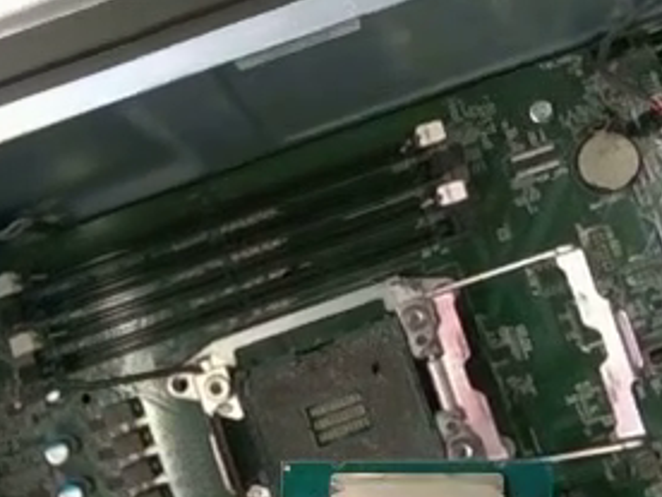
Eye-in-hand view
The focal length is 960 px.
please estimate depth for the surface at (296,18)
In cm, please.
It's roughly 17.8cm from the lens.
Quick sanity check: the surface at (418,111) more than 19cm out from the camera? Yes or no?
yes
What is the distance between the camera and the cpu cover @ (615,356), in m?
Looks like 0.313m.
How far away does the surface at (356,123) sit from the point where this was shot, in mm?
Roughly 324mm from the viewpoint.
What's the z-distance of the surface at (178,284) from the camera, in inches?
The depth is 12.8in.
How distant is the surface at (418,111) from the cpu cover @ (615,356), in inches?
Estimated: 4.1in.
